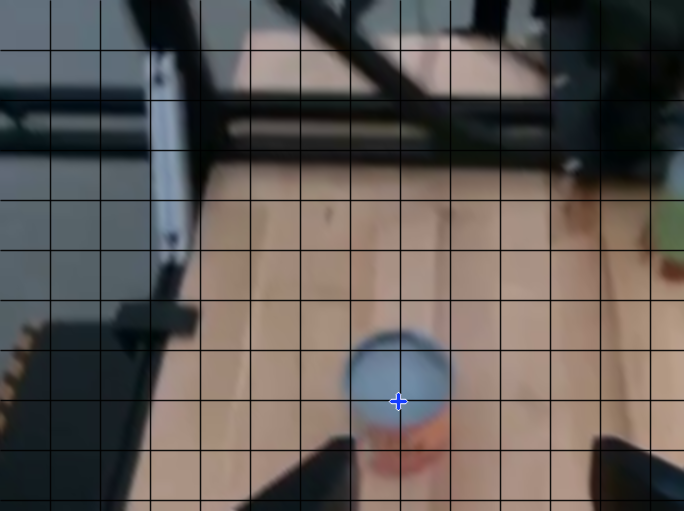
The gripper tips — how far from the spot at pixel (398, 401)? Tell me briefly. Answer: Estimated at 10.0 inches.
